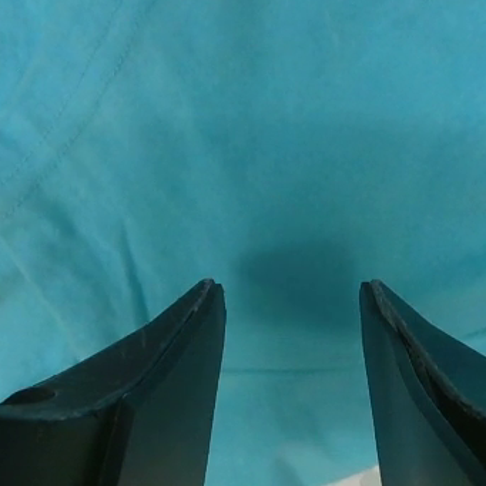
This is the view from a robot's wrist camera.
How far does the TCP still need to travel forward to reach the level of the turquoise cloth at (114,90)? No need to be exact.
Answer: About 5 centimeters.
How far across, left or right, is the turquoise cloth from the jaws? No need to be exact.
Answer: Left: 5 centimeters.
